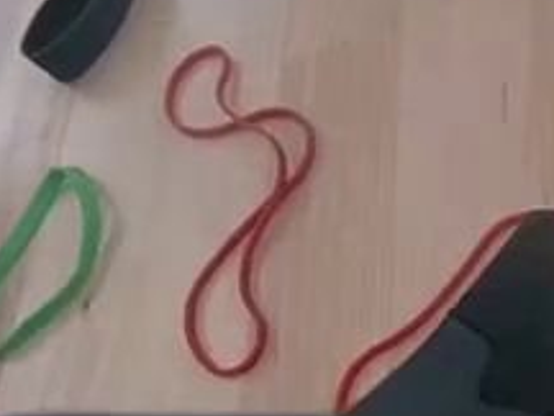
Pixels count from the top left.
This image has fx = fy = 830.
the depth at the spot at 334,335?
Answer:
The camera is separated from the spot at 334,335 by 247 mm.
Verify: the spot at 306,288 has smaller depth from the camera than the spot at 65,165.
Answer:
yes
Could you tell me how far apart the spot at 532,291 and the spot at 334,335 really are?
Answer:
Between the spot at 532,291 and the spot at 334,335, the distance is 169 mm.
Which object has the greater depth, the spot at 532,291 or the spot at 226,240?
Answer:
Between the spot at 532,291 and the spot at 226,240, the greater distance from the camera belongs to the spot at 226,240.
hey which is further back, the spot at 139,252 or the spot at 411,386
Answer:
In terms of distance to the camera, between the spot at 139,252 and the spot at 411,386 the larger belongs to the spot at 139,252.
What is the true 3D distance from the spot at 139,252 to the spot at 65,165?
Answer:
The distance separating the spot at 139,252 and the spot at 65,165 is roughly 61 mm.
Next, the distance between the spot at 226,240 and the spot at 306,288.
Answer:
The distance of the spot at 226,240 from the spot at 306,288 is about 38 mm.
